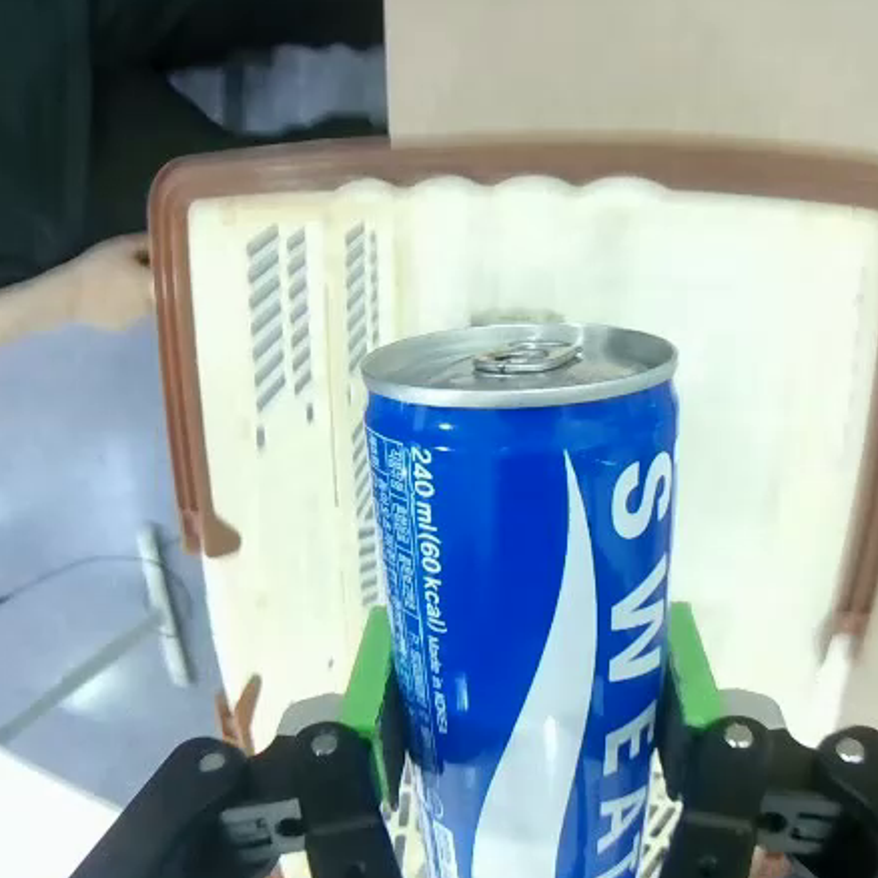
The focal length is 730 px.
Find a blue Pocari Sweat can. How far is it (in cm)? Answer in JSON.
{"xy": [522, 437], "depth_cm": 9.3}
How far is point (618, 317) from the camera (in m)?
0.393
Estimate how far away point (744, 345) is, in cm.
37.5
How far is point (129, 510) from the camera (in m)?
1.725
